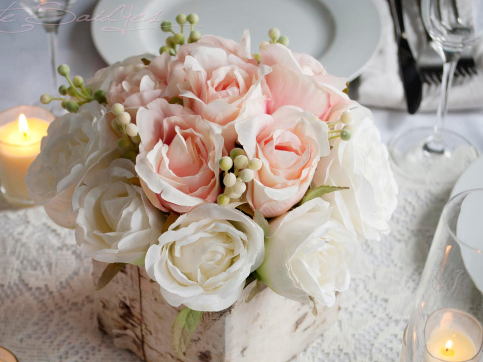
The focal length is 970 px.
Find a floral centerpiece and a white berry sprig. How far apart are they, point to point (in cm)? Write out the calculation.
Floral centerpiece: at (216, 172), depth ≈ 56.1 cm
White berry sprig: at (236, 174), depth ≈ 56.7 cm
Offset across the image ≈ 1.2 cm
Depth offset = 56.7 − 56.1 = 0.6 cm
Distance = √(offset across the image² + depth offset²) = √(1.2² + 0.6²) = 1.3 cm
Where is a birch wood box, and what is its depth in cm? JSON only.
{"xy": [213, 343], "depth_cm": 63.4}
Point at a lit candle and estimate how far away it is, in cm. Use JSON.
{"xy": [18, 147], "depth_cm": 79.4}
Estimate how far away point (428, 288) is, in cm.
57.9
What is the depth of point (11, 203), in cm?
82.5
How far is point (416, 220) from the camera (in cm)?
81.4
